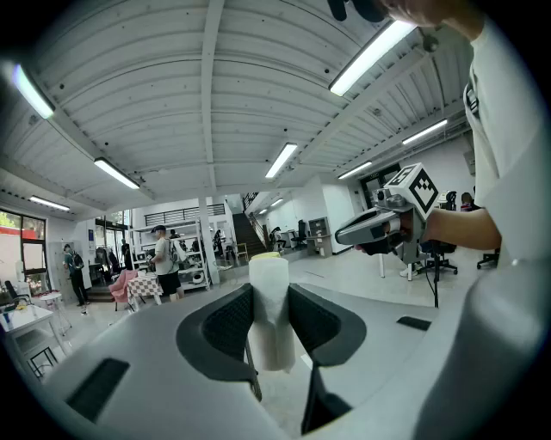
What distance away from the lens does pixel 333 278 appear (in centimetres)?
232.3

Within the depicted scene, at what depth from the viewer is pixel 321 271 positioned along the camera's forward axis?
9.282ft

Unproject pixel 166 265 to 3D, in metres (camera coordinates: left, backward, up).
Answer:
(1.833, -1.803, -0.790)

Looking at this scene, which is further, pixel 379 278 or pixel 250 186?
pixel 250 186

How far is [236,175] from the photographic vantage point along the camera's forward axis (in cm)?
339.0

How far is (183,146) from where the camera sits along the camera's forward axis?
1.772m

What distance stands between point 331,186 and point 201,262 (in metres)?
4.658

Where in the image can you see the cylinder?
(271, 311)

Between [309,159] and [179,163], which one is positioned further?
[309,159]

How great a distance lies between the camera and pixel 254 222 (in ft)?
19.809

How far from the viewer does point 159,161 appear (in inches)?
74.58

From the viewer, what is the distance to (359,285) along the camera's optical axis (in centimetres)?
177.5

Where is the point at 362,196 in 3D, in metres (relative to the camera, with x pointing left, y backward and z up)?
(-3.919, -5.003, 1.062)

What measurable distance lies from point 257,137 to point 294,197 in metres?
3.700

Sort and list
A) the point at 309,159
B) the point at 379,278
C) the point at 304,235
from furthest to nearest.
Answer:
the point at 304,235 → the point at 309,159 → the point at 379,278

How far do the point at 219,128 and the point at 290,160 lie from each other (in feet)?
6.324

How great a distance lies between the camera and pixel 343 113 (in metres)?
1.603

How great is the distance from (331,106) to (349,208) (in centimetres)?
379.6
